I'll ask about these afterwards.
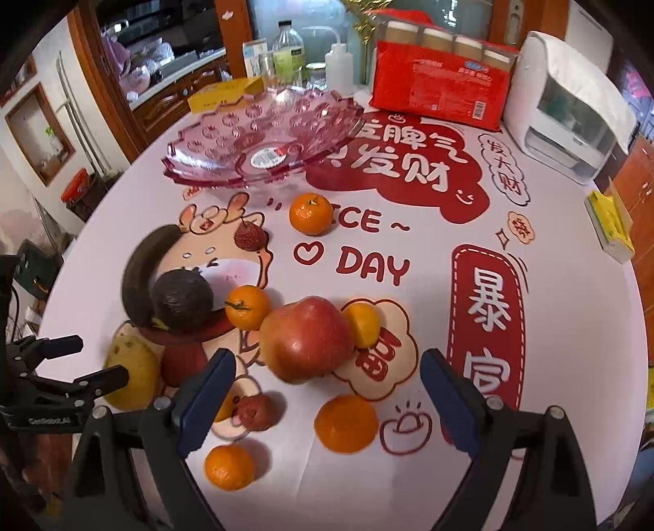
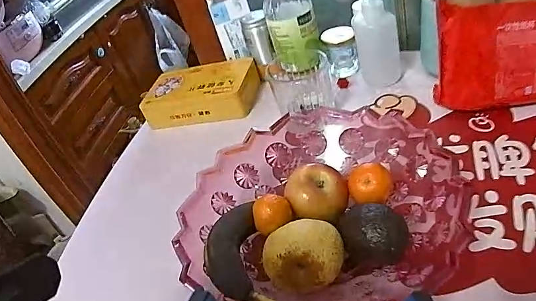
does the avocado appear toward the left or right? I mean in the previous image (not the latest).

Left.

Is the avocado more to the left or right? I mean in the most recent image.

Right.

